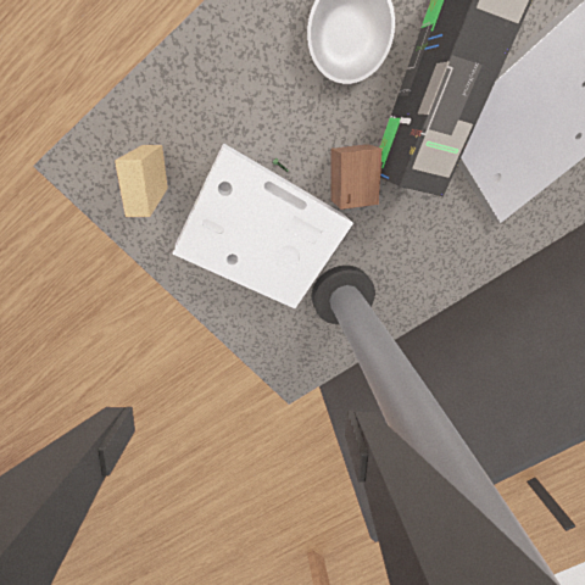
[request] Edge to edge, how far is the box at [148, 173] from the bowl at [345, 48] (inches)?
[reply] 7
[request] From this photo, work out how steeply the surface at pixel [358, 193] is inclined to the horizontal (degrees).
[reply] 0
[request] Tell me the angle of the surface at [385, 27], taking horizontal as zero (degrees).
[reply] 54
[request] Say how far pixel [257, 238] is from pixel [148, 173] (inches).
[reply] 6
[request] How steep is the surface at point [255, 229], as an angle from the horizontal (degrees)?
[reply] 0
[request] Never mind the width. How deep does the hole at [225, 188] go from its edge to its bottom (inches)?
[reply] 1
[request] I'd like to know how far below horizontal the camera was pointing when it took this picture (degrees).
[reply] 59
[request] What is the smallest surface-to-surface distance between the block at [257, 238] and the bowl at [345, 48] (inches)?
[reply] 4
